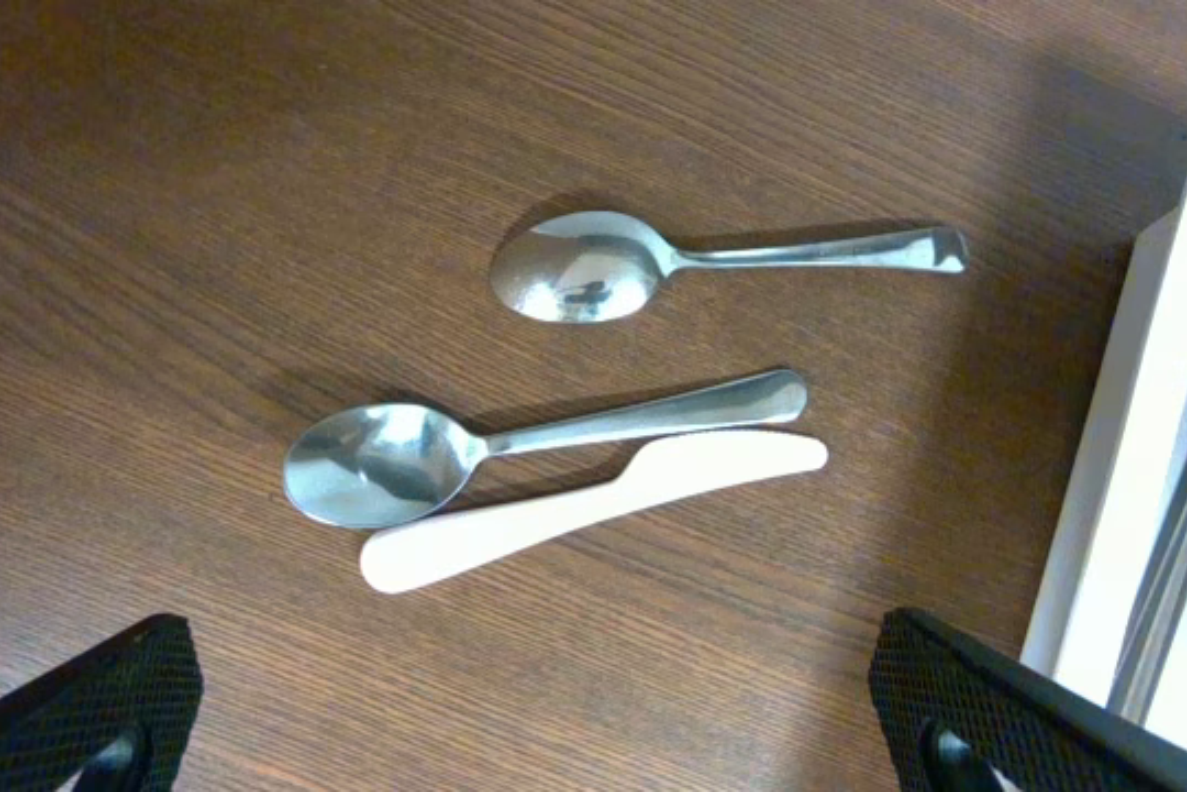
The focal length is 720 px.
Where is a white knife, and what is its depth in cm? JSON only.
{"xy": [423, 551], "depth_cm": 25.1}
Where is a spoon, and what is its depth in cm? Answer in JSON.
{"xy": [579, 271], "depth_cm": 26.5}
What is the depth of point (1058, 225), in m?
0.295
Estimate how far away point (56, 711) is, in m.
0.068
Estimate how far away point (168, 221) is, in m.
0.262
